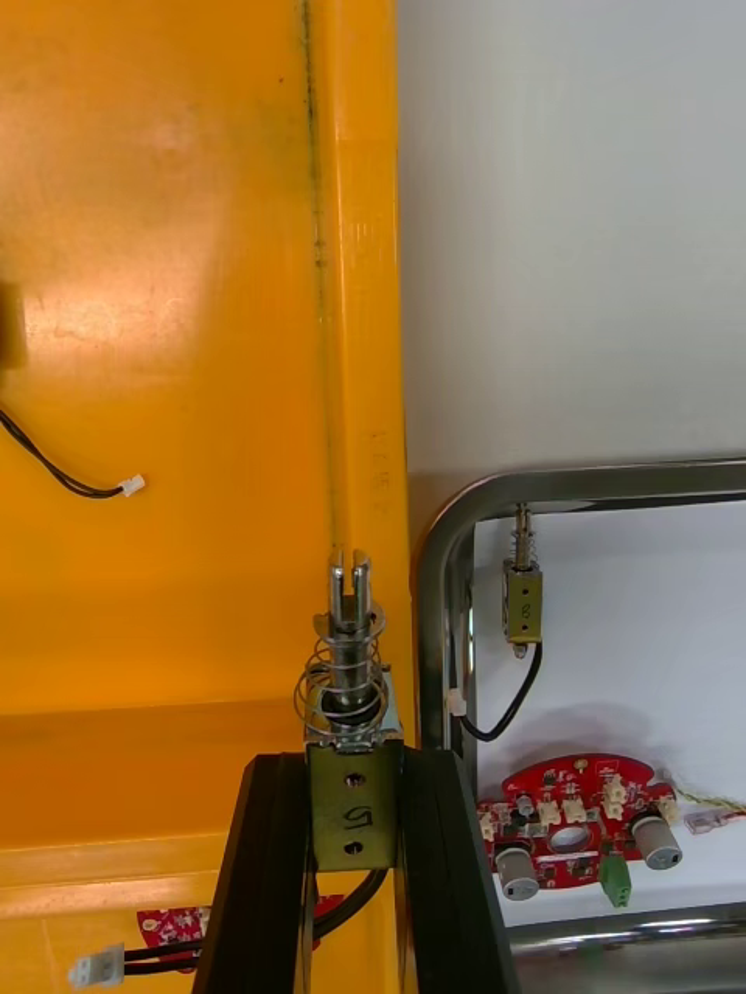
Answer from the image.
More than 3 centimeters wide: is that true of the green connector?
nope
